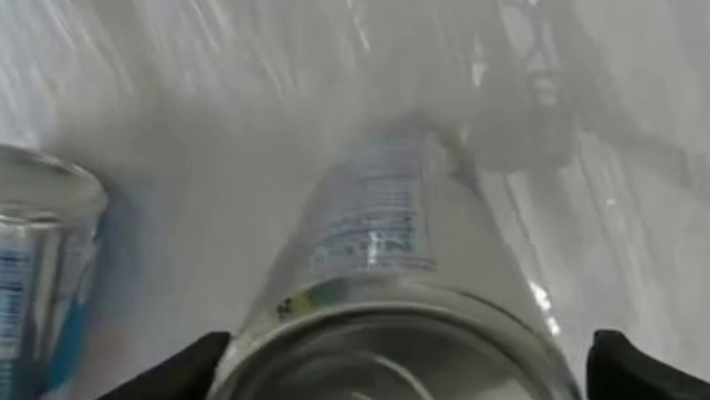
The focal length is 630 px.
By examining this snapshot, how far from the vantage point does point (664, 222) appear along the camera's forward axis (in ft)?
0.66

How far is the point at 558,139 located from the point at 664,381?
4.90 inches

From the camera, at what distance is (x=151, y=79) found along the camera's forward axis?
20.2 cm

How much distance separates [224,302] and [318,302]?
0.15 meters

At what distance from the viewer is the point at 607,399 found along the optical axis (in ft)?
0.31

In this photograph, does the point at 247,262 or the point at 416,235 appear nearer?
the point at 416,235

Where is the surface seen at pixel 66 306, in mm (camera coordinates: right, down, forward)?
(-89, 33, 189)

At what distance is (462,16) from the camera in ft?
0.62

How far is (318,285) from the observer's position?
8.3 centimetres

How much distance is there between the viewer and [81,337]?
0.21 m

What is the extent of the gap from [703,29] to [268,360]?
0.17 metres

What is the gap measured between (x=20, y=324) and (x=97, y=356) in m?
0.06

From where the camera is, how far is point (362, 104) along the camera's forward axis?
7.83 inches

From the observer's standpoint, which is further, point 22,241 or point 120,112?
point 120,112

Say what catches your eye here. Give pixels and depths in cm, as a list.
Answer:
- standing blue can [391, 368]: 7.9 cm

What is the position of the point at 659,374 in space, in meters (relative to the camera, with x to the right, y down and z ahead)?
(0.043, 0.025, 0.086)

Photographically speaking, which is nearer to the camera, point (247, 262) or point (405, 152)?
point (405, 152)

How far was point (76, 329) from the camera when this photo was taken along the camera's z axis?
0.20 meters
